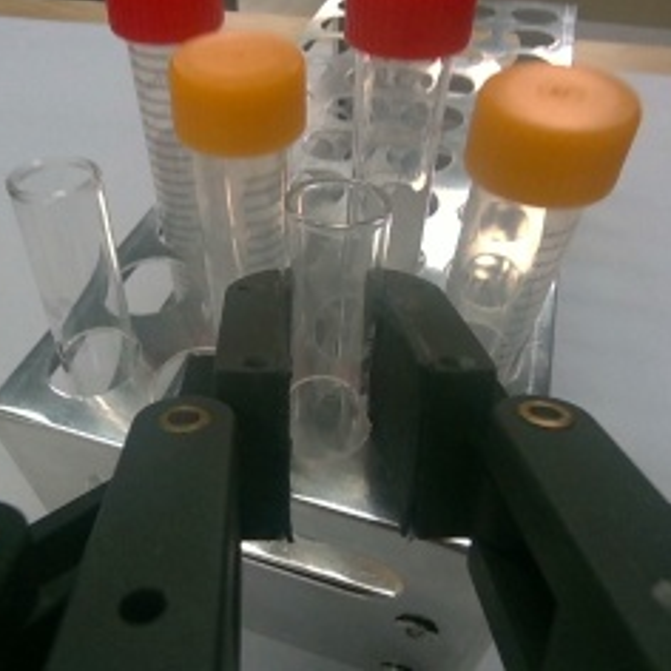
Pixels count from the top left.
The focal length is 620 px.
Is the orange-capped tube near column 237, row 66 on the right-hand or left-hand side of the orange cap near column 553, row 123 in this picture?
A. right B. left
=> B
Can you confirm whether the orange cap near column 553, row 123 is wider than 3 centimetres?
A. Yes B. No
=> B
